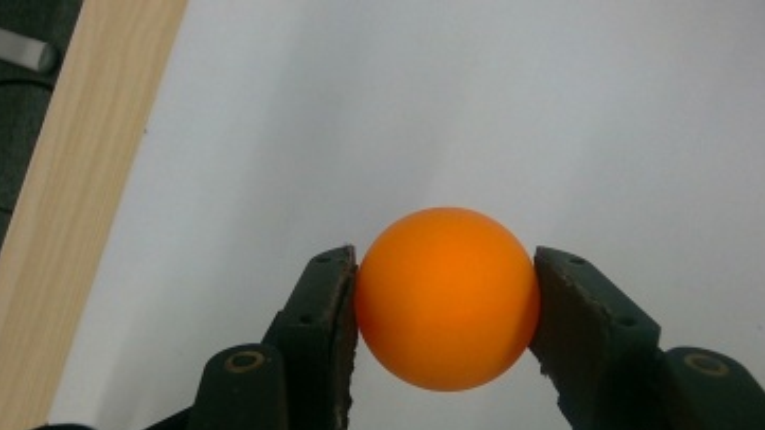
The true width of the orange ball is 34 mm.
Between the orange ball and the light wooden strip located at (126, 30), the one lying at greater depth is the light wooden strip.
